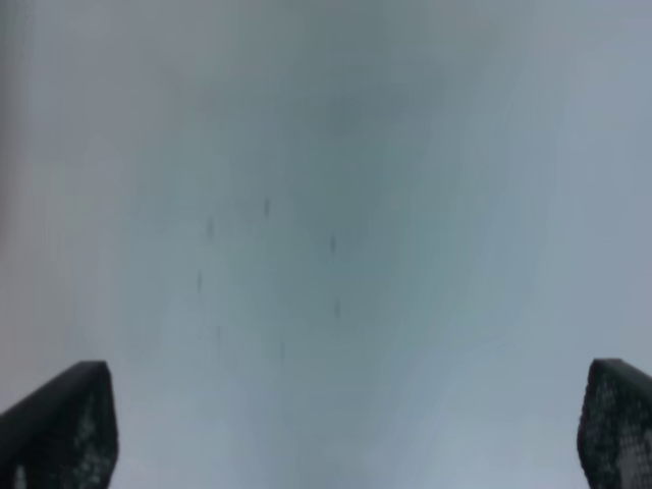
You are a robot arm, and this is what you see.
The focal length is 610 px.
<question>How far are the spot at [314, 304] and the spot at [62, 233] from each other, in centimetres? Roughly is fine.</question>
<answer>14</answer>
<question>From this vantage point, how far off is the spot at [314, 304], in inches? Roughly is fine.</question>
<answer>13</answer>
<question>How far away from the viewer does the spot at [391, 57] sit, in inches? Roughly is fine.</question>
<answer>13</answer>
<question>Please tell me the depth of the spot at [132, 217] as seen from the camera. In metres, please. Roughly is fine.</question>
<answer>0.34</answer>
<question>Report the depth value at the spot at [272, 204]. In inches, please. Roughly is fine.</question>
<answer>13</answer>
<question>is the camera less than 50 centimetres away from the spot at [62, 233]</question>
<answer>yes</answer>
